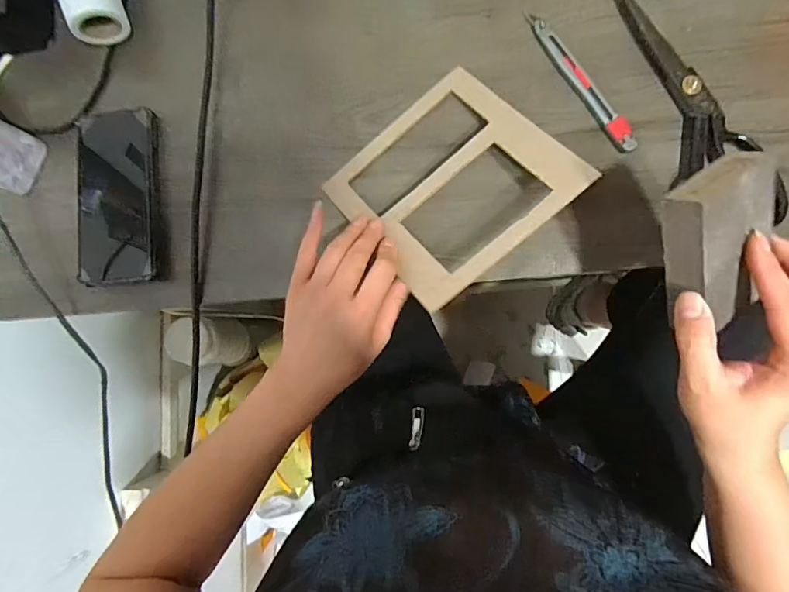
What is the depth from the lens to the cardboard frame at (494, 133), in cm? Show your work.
Edges: (413, 295), (575, 153)
Physical size parallel to the image plane: about 18.3 cm
Size in the image = sqrt((575 - 413)^2 + (295 - 153)^2) = 215 px
Focal length: about 440 px
Distance = focal length * physical size / size in the image = 440 * 18.3 / 215 = 37.5 cm
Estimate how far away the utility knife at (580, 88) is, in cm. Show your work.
Edges: (529, 14), (633, 150)
Physical size parallel to the image plane: about 15.1 cm
Size in the image = sqrt((633 - 529)^2 + (150 - 14)^2) = 171 px
Distance = focal length * physical size / size in the image = 440 * 15.1 / 171 = 38.9 cm
